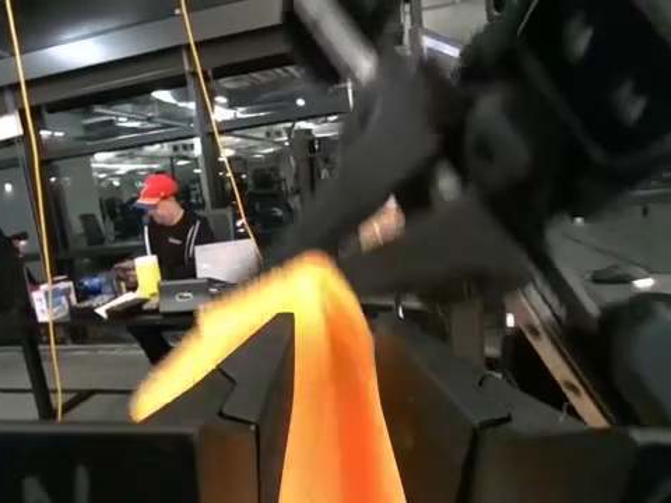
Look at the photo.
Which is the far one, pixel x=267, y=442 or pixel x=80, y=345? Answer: pixel x=80, y=345
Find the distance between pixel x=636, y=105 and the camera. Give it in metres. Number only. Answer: 0.11
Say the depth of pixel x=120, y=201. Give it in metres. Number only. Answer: 3.45
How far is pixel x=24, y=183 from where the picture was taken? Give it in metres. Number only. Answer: 3.49
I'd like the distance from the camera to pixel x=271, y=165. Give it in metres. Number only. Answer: 3.29
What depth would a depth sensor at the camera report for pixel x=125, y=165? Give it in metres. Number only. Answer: 3.42
